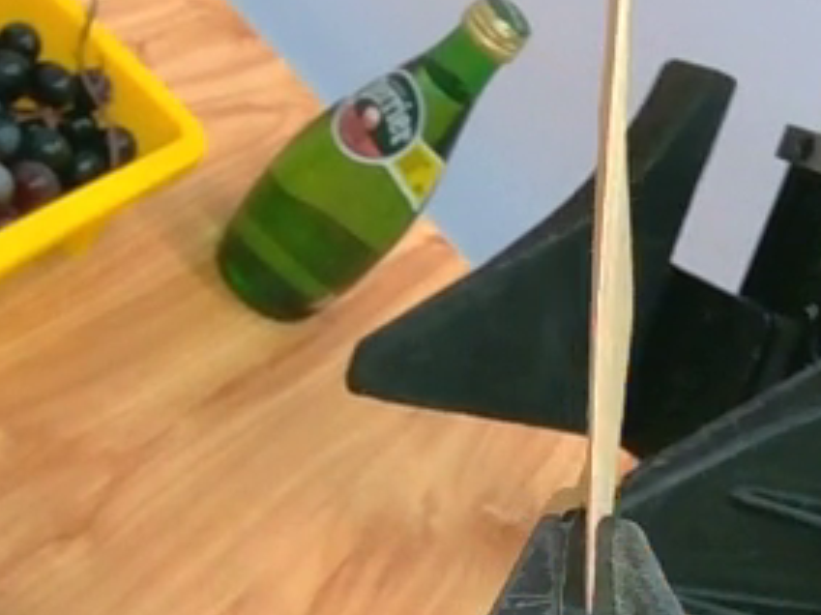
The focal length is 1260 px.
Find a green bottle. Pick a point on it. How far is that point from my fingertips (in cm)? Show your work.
Where the fingertips would meet: pixel (585, 542), depth ≈ 14.9 cm
Green bottle: pixel (340, 195), depth ≈ 55.9 cm
Forward = object depth − fingertip depth = 55.9 − 14.9 = 41.0 cm
Right of the fingertips ≈ -11.3 cm
Down from the fingertips ≈ -10.6 cm
Total distance = √(forward² + right² + down²) = √(41.0² + (-11.3)² + (-10.6)²) = 43.8 cm
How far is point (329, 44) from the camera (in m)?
0.808
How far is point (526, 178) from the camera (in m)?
0.808
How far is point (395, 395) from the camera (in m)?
0.295
